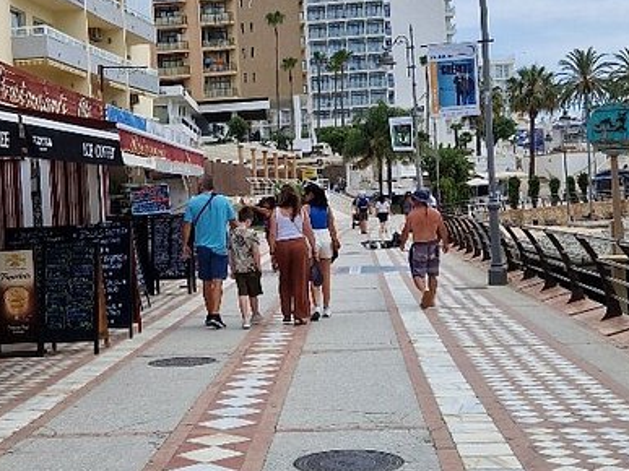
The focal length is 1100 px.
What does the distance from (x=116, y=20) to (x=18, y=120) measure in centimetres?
4300

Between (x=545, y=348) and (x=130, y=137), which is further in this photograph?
(x=130, y=137)

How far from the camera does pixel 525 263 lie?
20960mm

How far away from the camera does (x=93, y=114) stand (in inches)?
695

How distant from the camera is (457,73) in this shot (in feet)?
78.7

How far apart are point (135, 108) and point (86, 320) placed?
4742 cm

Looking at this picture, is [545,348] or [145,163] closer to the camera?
[545,348]

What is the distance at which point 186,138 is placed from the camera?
42182 millimetres

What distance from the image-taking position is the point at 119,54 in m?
53.4

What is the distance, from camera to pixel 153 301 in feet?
63.1

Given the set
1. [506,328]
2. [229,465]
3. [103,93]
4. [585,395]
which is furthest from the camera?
[103,93]

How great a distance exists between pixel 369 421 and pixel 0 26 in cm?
3689

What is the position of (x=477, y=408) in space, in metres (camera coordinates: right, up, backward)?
(1.25, -1.34, -8.60)

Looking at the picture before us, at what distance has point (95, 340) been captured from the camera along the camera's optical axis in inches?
473

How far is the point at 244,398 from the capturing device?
362 inches

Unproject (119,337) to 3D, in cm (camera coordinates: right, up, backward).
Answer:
(-250, -130, -1394)

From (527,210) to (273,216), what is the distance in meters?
65.7

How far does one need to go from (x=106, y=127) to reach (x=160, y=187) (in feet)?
26.5

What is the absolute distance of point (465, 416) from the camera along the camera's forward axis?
27.2ft

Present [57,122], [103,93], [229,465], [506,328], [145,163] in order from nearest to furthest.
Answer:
[229,465] → [57,122] → [506,328] → [145,163] → [103,93]

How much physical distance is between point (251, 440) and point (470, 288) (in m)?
13.6

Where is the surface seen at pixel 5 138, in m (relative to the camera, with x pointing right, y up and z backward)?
(-2.77, 0.87, -9.73)
